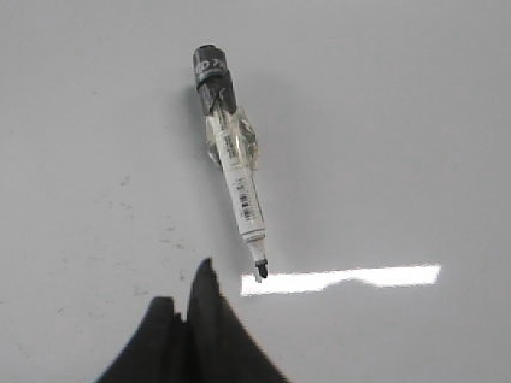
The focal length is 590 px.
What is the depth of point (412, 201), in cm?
34.8
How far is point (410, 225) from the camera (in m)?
0.345
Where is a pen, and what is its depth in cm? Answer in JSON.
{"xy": [231, 142], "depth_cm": 33.4}
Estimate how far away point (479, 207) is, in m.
0.346
